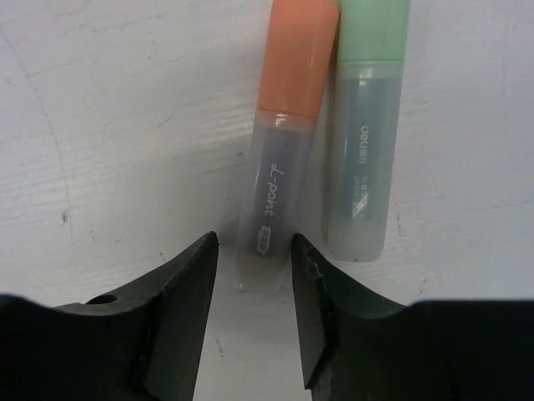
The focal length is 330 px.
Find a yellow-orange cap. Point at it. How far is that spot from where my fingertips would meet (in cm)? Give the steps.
Where the fingertips would meet: at (253, 241), depth ≈ 14.9 cm
Yellow-orange cap: at (303, 25), depth ≈ 10.9 cm
Forward = object depth - fingertip depth = 10.9 - 14.9 = -4.0 cm
Right of the fingertips ≈ 1.8 cm
Down from the fingertips ≈ -7.7 cm
Total distance = sqrt(forward^2 + right^2 + down^2) = sqrt((-4.0)^2 + 1.8^2 + (-7.7)^2) = 8.9 cm
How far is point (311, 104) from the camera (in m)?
0.116
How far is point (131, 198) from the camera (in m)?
0.150
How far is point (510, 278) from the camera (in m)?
0.146
